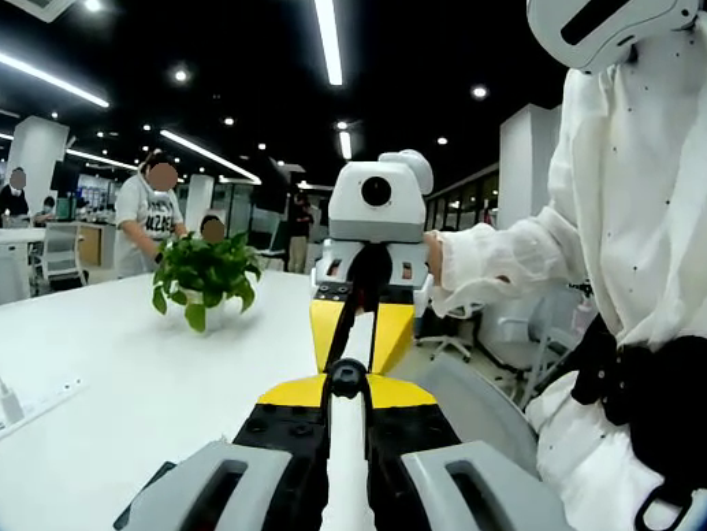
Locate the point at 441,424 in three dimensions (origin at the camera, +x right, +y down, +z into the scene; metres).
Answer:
(0.028, 0.049, 0.077)

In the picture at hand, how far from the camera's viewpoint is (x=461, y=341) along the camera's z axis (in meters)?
2.723

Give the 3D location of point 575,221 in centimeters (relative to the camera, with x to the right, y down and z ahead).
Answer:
(28.4, -5.3, 28.6)

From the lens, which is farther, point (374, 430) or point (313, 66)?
point (313, 66)

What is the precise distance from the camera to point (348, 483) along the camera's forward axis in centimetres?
32.2

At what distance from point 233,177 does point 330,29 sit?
13.543ft

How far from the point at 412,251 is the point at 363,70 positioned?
307.6cm

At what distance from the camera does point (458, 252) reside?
32.2 centimetres

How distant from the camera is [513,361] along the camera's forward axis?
76.53 inches

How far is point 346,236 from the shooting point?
236mm

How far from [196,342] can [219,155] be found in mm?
5038

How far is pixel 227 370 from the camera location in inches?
23.05

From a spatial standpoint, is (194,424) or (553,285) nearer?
(553,285)

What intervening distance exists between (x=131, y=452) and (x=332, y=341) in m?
0.398

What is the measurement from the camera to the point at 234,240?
2.498 ft

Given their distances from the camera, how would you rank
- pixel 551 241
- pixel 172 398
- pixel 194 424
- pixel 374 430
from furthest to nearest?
pixel 172 398 > pixel 194 424 > pixel 551 241 > pixel 374 430

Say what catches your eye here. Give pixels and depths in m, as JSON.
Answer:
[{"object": "stopper", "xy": [345, 375], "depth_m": 0.116}]

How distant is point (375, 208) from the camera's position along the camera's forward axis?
220 mm
